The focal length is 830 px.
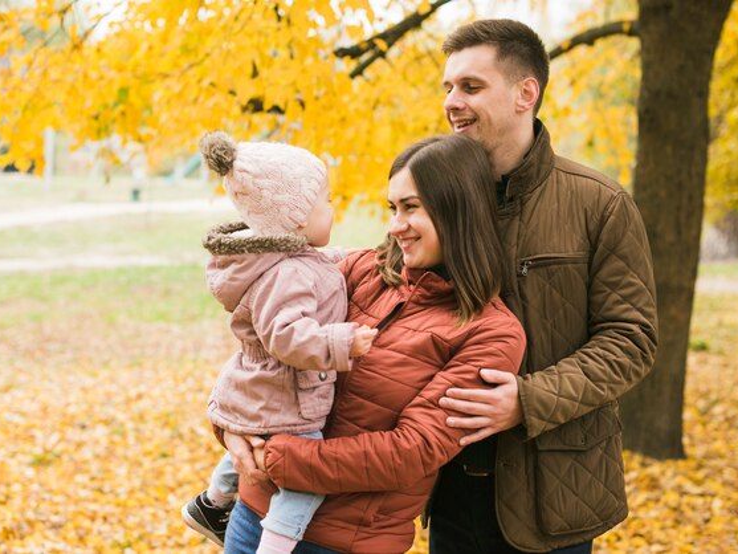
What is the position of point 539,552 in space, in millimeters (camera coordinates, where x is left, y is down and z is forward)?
(-484, 779, 2345)

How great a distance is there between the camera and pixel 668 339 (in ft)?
20.1

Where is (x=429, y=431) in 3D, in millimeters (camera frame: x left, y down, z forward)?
(-153, 389, 2082)

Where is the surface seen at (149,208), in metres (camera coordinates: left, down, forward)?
(7.31, -2.27, 27.36)

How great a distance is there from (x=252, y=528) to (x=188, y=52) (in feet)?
12.8

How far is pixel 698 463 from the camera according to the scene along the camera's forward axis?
6.63m

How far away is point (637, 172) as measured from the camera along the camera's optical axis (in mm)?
5927

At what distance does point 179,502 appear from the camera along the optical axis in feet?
19.6

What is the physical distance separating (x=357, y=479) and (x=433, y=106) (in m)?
5.11

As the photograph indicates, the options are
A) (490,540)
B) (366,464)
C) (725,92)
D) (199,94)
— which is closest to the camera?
(366,464)

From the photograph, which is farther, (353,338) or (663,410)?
(663,410)

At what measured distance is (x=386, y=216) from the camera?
737 cm

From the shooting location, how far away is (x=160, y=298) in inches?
618

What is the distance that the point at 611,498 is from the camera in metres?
2.39

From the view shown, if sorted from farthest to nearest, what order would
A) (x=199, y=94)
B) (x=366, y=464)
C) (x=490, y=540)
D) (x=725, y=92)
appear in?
(x=725, y=92)
(x=199, y=94)
(x=490, y=540)
(x=366, y=464)

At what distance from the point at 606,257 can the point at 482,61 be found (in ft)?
2.21

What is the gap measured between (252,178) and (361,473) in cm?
84

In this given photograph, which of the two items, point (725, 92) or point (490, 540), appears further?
point (725, 92)

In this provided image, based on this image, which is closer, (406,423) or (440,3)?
(406,423)

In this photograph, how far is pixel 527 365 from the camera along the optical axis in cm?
235

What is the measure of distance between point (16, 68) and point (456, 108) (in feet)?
14.1

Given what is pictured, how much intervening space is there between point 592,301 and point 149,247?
2193 centimetres

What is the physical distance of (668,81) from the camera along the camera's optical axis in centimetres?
576
